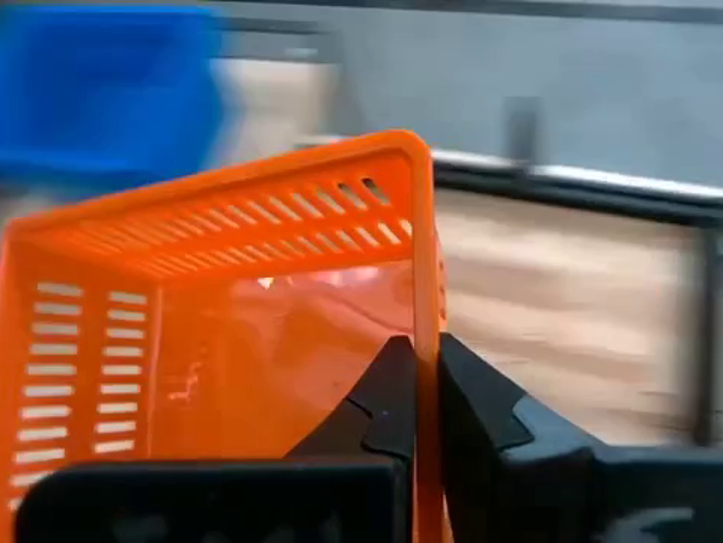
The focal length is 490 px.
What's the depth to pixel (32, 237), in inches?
6.5 inches
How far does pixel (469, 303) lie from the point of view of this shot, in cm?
40.4 centimeters
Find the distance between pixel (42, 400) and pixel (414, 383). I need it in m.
0.146 meters
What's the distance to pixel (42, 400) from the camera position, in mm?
167 millimeters
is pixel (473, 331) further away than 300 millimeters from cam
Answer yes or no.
Yes
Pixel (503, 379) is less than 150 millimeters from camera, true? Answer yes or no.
Yes
